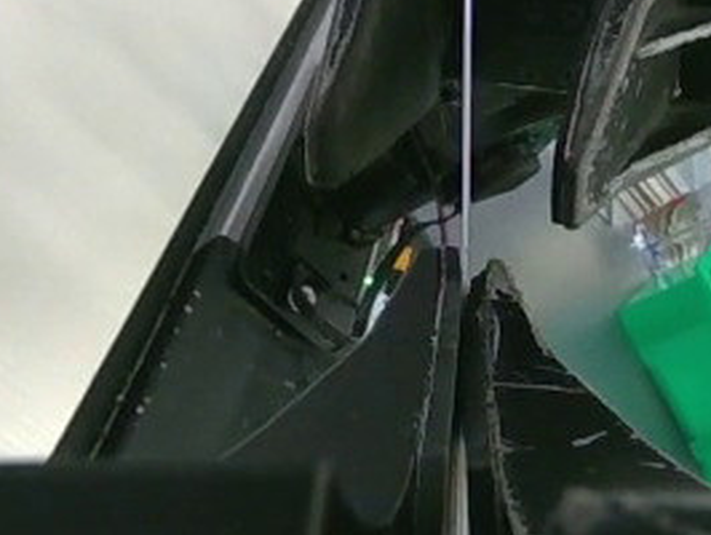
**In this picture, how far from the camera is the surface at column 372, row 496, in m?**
0.070 meters.

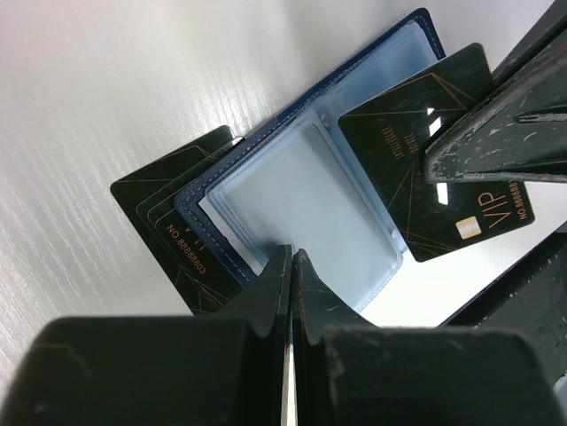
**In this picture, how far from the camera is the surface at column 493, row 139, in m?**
0.124 meters.

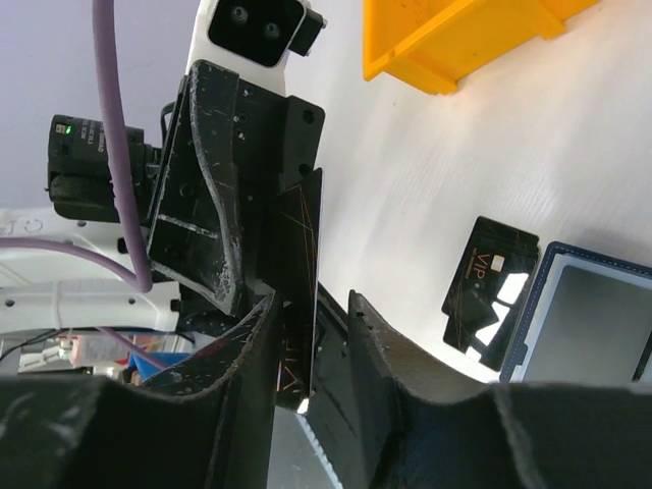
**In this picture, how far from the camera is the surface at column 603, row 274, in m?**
0.227 meters.

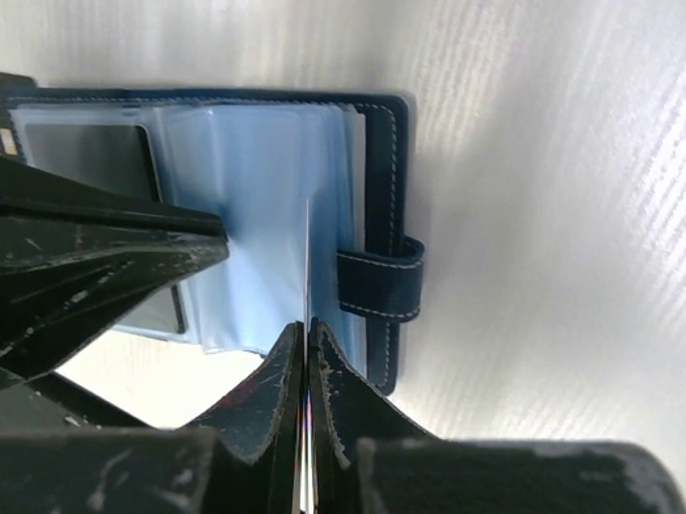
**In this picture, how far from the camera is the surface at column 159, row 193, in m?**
0.182 meters.

